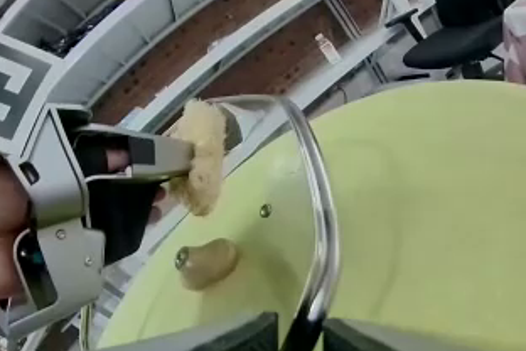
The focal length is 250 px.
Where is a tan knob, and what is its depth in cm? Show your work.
Position in the image: (206, 260)
Edges: (179, 272), (240, 256)
Size in the image = √((240 - 179)² + (272 - 256)²) = 63 px
True size ≈ 5.6 cm
Distance = focal length · true size / size in the image = 250 · 5.6 / 63 = 22.2 cm
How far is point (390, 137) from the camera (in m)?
0.218
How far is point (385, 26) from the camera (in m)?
1.223
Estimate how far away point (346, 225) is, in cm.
17.8
